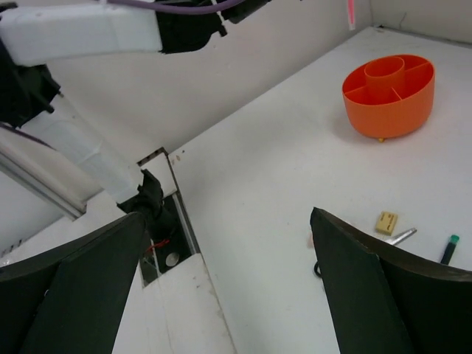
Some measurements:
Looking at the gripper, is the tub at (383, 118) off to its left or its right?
Right.
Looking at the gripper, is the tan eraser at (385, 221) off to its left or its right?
Right.
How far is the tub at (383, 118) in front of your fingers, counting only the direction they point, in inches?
About 12.3 inches.
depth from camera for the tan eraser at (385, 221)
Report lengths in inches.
About 16.9 inches.
